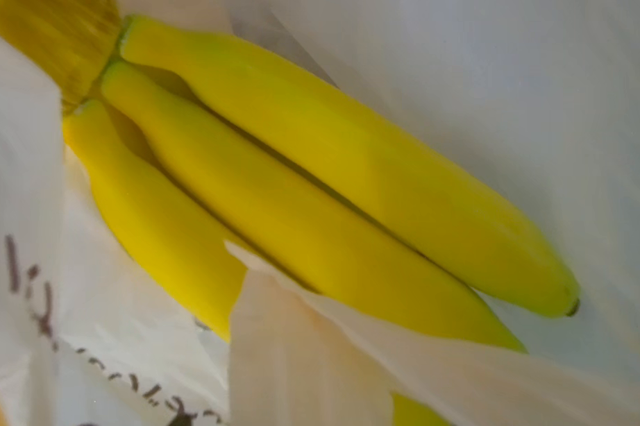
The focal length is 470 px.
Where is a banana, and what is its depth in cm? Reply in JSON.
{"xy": [421, 197], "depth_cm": 16.3}
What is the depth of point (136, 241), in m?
0.175
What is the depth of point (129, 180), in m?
0.178
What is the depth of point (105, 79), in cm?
18.2
